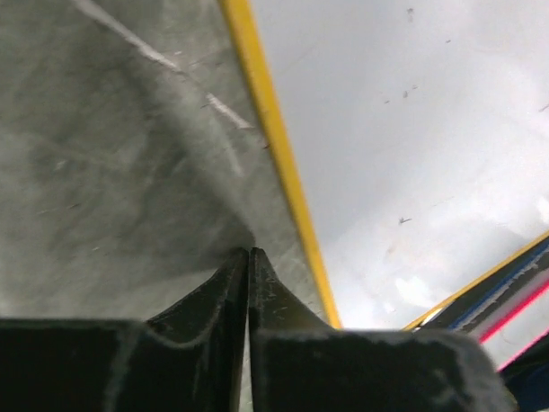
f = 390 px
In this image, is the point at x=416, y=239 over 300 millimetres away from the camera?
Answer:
No.
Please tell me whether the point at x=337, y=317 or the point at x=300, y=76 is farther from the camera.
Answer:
The point at x=337, y=317.
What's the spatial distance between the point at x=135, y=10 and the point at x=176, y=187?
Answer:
50 millimetres.
